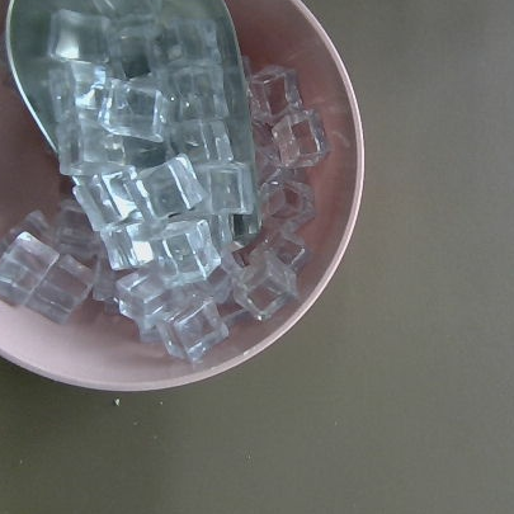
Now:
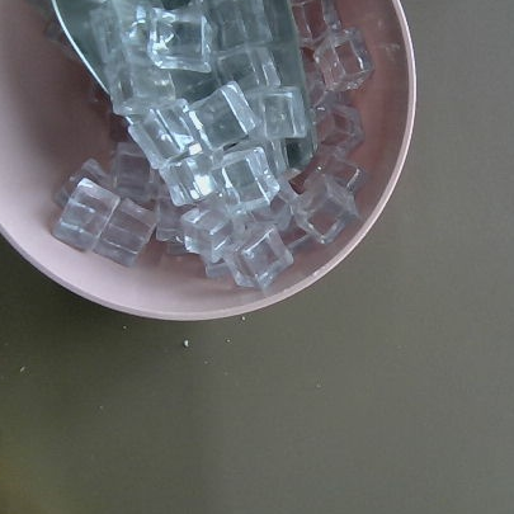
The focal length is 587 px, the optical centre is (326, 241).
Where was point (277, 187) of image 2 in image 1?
[218, 260]
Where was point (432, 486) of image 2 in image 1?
out of view
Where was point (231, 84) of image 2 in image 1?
[181, 156]
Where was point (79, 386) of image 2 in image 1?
[0, 438]
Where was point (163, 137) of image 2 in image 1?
[105, 202]
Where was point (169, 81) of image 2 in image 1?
[120, 146]
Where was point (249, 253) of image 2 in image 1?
[181, 325]
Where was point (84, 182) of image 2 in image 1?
[24, 235]
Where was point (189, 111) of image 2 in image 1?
[136, 178]
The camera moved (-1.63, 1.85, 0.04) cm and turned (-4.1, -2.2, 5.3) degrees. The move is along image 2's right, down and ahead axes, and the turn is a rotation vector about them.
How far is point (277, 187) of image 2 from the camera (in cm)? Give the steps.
In image 1: (218, 260)
Lens distortion: small
Corrected for the turn = (218, 260) rotated by (4.1, 2.2, -5.3) degrees = (241, 227)
Shift in y = 227 − 187 = 40 px
Pixels from centre = 227 − 241 = -14 px
Depth = (focal length × move down − pixels from centre × move ahead) ÷ shift = (587 × 1.85 − (-14) × 0.04) ÷ 40 = (1085.95 − (-0.56)) ÷ 40 = 1086.51 ÷ 40 = 27.2 cm
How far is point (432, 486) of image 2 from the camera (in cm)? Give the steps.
In image 1: out of view, so can't triangulate
Depth by eye ≈ 36.8 cm
